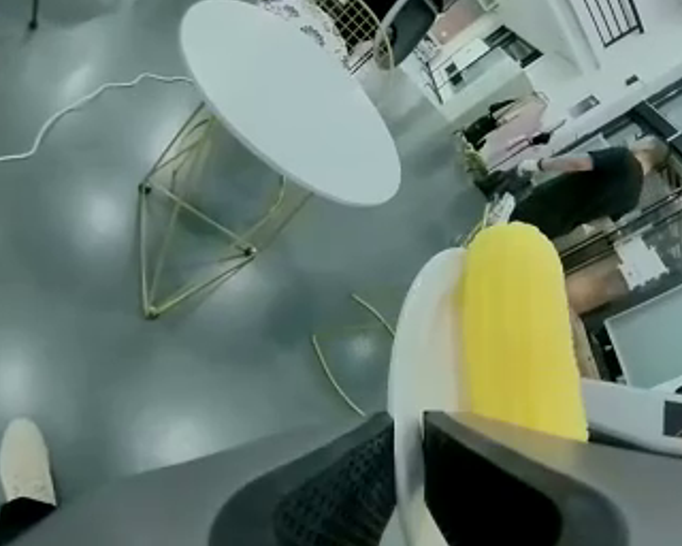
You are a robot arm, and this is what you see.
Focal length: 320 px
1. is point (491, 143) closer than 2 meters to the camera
no
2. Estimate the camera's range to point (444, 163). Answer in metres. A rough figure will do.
3.6
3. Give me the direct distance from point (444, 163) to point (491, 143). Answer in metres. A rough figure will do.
1.3
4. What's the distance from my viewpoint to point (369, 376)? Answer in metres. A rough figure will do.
1.3
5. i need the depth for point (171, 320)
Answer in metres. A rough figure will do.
0.9
